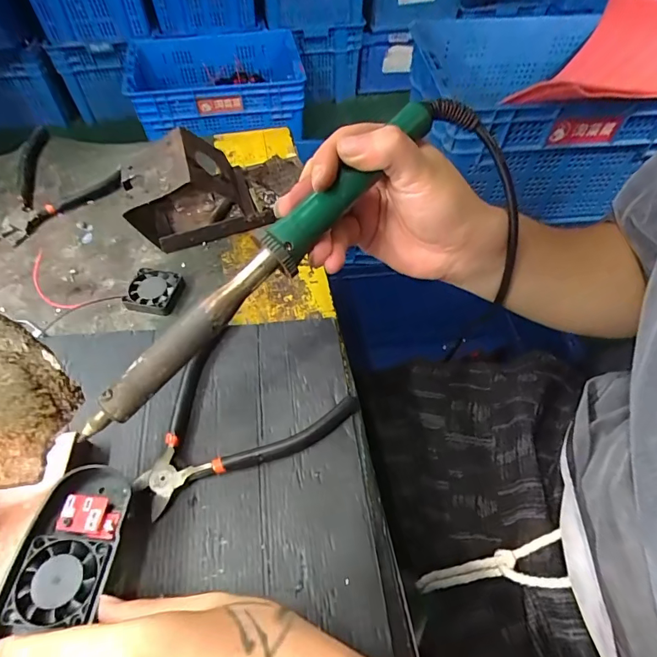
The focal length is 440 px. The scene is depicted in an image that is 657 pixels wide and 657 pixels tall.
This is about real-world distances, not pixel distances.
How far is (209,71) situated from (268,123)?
1.108 ft

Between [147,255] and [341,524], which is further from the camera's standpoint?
[147,255]

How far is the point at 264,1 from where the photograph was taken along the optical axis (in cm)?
157.5

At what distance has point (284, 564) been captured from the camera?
26.1 cm

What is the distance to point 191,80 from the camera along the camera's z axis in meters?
1.656

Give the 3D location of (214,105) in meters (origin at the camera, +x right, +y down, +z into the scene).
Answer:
(-0.372, -0.725, 1.426)

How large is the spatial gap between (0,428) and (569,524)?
0.386m

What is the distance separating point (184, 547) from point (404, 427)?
0.248 m

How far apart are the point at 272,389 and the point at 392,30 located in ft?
6.170

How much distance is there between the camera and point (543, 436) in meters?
0.418

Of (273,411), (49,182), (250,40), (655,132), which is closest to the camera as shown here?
(273,411)

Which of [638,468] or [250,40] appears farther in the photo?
[250,40]

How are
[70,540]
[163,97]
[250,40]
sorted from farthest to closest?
[250,40]
[163,97]
[70,540]

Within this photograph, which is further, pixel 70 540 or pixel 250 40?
pixel 250 40

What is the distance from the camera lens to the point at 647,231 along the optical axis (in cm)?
32.0

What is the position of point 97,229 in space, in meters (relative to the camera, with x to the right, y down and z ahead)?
(-0.225, -0.096, 0.427)

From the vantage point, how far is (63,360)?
34.0 centimetres

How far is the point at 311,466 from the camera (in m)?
0.295

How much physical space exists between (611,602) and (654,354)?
170 millimetres

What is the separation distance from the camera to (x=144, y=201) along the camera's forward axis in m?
0.359

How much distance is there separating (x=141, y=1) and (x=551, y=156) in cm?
140.9

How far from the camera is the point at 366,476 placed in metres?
0.294

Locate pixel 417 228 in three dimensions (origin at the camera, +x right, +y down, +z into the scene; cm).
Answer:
(5.5, -6.2, 26.8)
